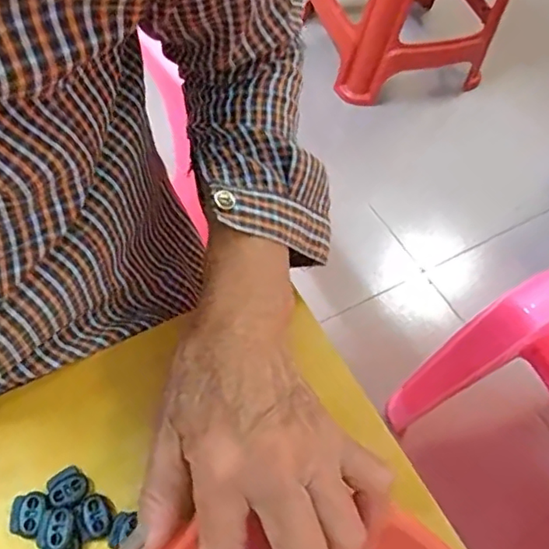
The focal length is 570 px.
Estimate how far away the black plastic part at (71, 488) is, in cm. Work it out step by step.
Edge pixels: (45, 487), (92, 487)
Actual span ≈ 2.5 cm
Span in the image = 92 - 45 = 47 px
Depth = focal length * actual span / span in the image = 570 * 2.5 / 47 = 30.3 cm
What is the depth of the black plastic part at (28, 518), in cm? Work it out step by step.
Edge pixels: (31, 491), (31, 539)
Actual span ≈ 2.5 cm
Span in the image = 539 - 491 = 48 px
Depth = focal length * actual span / span in the image = 570 * 2.5 / 48 = 29.7 cm
